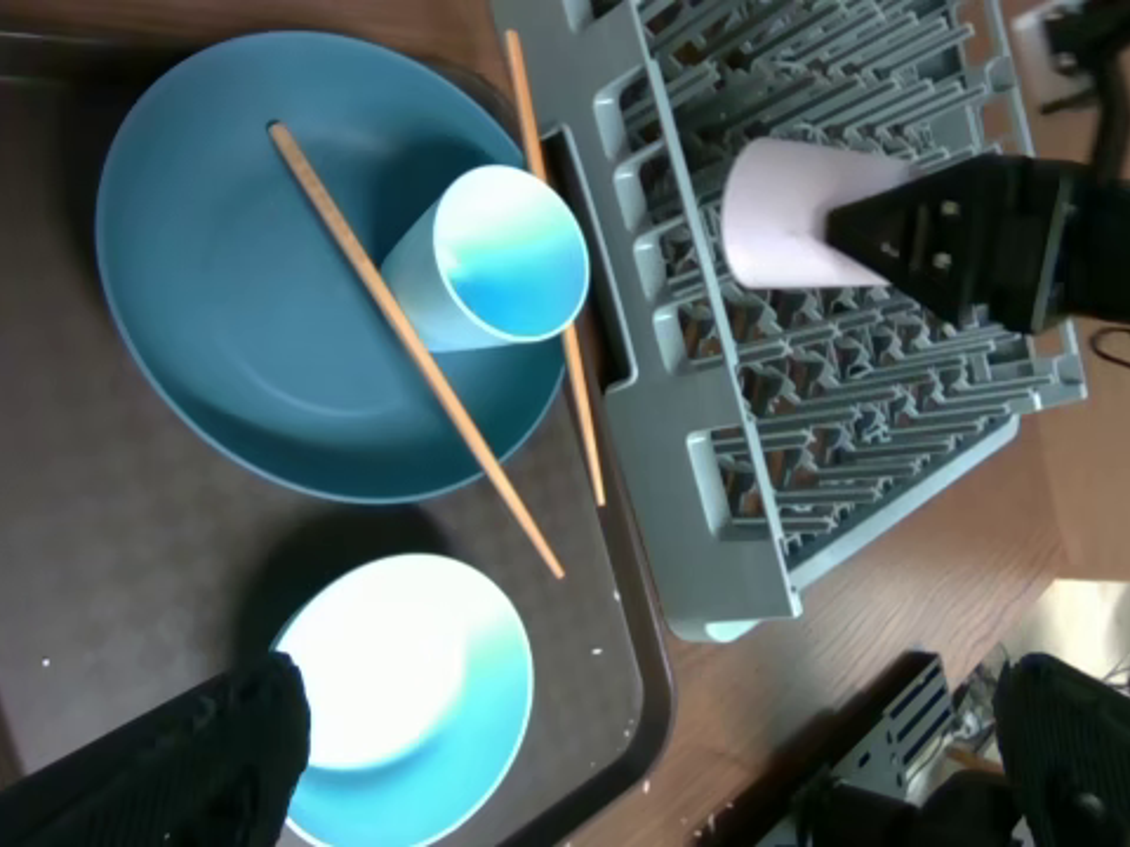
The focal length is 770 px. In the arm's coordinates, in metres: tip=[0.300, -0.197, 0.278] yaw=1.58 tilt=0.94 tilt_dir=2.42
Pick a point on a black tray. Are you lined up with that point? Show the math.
Black tray: pixel (109, 561)
Where the gripper would land, going straight down: (166, 604)
Offset right in the picture ≈ -0.021 m
Offset up in the picture ≈ 0.016 m
Picture right, in the arm's axes = (cos(yaw), sin(yaw)) = (cos(1.58), sin(1.58)) = (-0.009, 1.000)
Picture up, in the arm's axes = (-sin(yaw), cos(yaw)) = (-1.000, -0.009)
Move = offset right × picture right + offset up × picture up = -0.021 × (-0.009, 1.000) + 0.016 × (-1.000, -0.009) = (-0.016, -0.021) m
Goal = tip + move = (0.300, -0.197) + (-0.016, -0.021) = (0.284, -0.218) m
Distance to move = √((-0.016)² + (-0.021)²) = 0.026 m
Lined up (within 0.02 m)? 0.026 ≥ 0.02, so no
